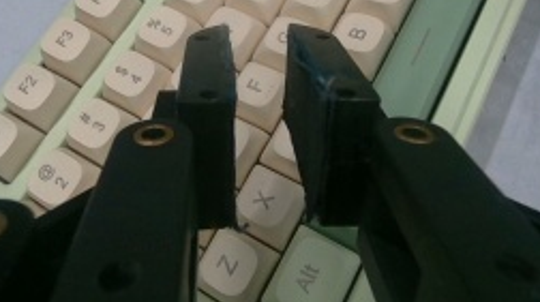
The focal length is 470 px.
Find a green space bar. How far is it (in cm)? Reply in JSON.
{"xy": [427, 46], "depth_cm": 13.4}
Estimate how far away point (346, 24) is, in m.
0.142
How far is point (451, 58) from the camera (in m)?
0.135
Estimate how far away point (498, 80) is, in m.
0.153
